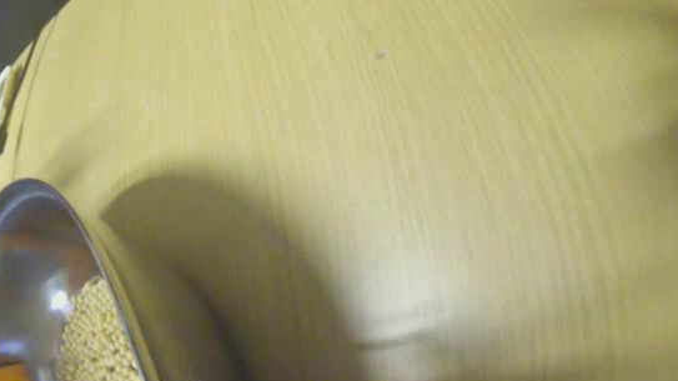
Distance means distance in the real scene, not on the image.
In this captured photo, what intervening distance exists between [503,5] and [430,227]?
122 mm

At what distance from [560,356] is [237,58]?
0.229m

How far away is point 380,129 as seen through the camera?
0.170 m

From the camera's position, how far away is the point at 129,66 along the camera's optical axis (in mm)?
277

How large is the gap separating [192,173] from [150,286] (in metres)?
0.101

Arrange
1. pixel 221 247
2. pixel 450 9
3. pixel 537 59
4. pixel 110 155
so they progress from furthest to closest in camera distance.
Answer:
pixel 110 155 → pixel 221 247 → pixel 450 9 → pixel 537 59

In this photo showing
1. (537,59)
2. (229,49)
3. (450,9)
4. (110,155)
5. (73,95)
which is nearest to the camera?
(537,59)

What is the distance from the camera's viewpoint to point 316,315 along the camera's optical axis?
0.532 ft

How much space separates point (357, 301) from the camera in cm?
15.6

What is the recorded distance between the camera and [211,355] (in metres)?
0.135

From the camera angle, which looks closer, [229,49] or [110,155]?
[229,49]

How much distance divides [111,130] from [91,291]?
5.50 inches

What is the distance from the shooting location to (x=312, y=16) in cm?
20.1

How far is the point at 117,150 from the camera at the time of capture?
0.846 feet

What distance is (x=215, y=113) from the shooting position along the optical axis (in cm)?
21.7

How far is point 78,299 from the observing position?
227mm

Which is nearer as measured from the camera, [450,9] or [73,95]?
[450,9]

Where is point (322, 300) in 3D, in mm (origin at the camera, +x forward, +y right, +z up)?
(163, -6, -52)

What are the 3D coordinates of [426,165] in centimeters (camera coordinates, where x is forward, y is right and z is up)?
(15.8, 3.5, 1.2)

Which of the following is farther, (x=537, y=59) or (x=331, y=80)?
(x=331, y=80)

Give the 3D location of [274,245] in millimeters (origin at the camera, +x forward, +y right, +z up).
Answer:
(180, -30, -28)

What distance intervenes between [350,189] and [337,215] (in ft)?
0.045

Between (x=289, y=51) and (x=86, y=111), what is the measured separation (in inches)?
8.41
